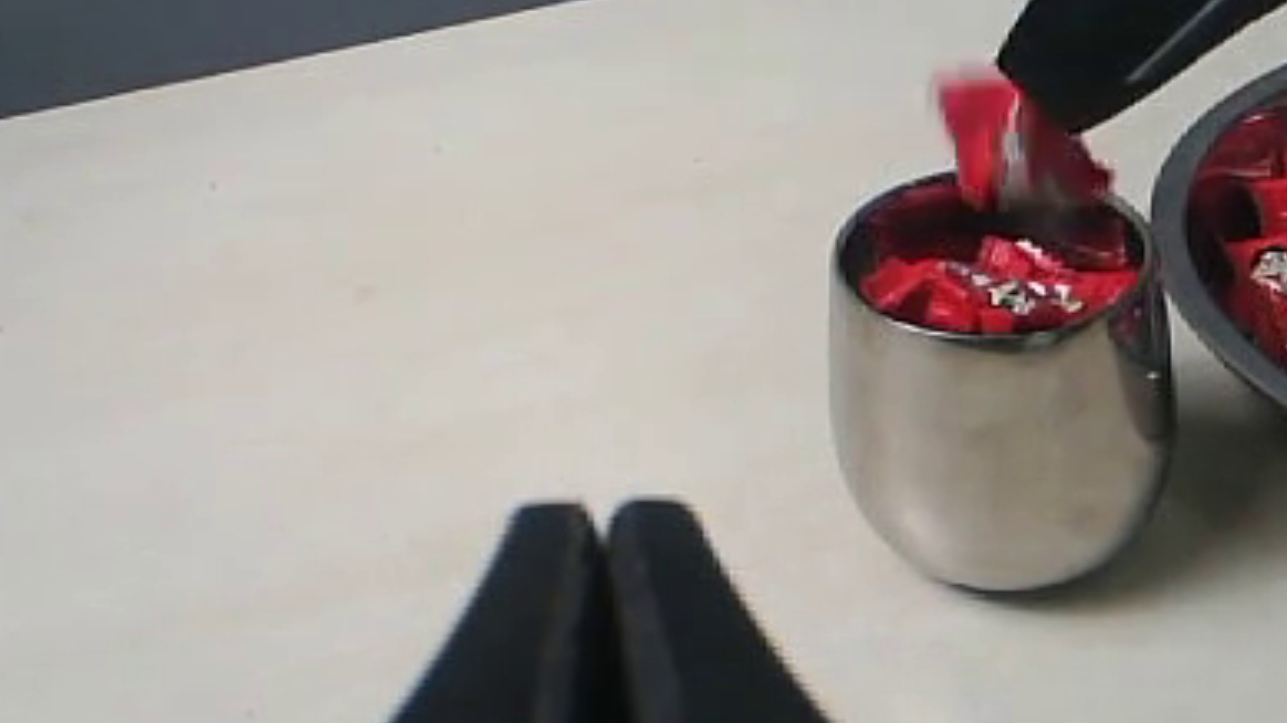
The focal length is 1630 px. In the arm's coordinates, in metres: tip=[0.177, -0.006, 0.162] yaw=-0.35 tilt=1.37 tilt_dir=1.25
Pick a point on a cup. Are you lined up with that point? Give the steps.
Cup: pixel (1003, 416)
Spot straight below the gripper: below the image
Gap right in the image ≈ 0.071 m
Gap up in the image ≈ 0.185 m
Image right, in the arm's axes = (cos(yaw), sin(yaw)) = (cos(-0.35), sin(-0.35)) = (0.939, -0.343)
Image up, in the arm's axes = (-sin(yaw), cos(yaw)) = (0.343, 0.939)
Move = gap right × image right + gap up × image up = 0.071 × (0.939, -0.343) + 0.185 × (0.343, 0.939) = (0.130, 0.149) m
Goal = tip + move = (0.177, -0.006) + (0.130, 0.149) = (0.307, 0.143) m
Distance to move = √(0.130² + 0.149²) = 0.198 m
Lined up (within 0.02 m)? 0.198 ≥ 0.02, so no
